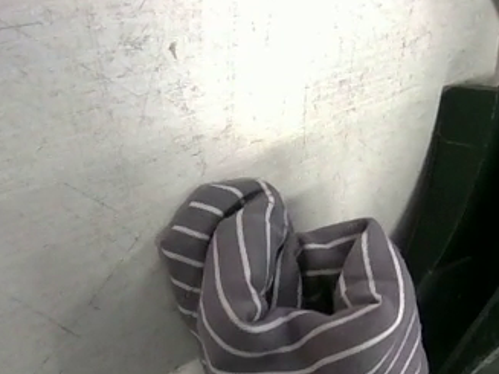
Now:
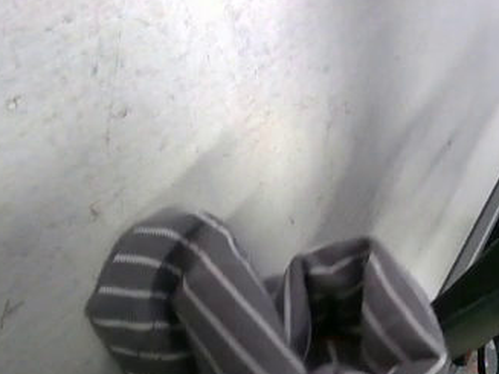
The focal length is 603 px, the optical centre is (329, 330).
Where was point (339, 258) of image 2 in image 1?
moved
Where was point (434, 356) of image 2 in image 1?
moved
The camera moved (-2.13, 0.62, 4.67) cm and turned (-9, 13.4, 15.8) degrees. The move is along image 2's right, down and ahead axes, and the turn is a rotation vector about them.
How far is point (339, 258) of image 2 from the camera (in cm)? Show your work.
Match in image 1: it moved, so can't triangulate
Depth by eye ~ 14.1 cm
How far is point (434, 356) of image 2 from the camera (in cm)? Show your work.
Match in image 1: it moved, so can't triangulate
Depth by eye ~ 12.4 cm
